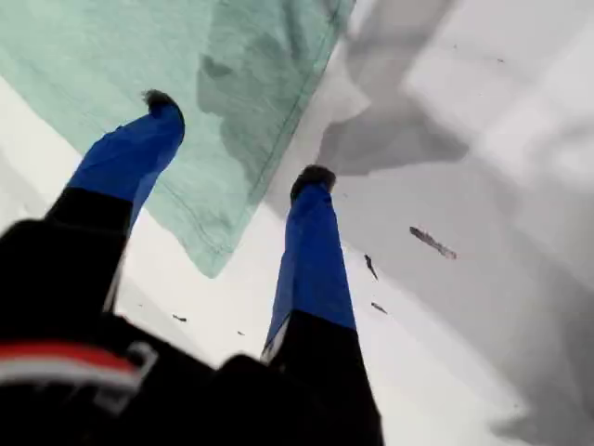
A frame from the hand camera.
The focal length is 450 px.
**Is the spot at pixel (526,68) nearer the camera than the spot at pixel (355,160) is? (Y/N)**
Y.

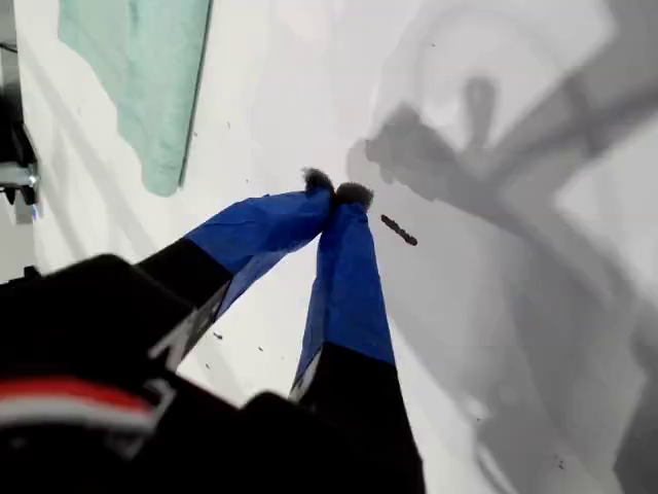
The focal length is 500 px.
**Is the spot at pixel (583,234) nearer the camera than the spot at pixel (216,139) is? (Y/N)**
Y.

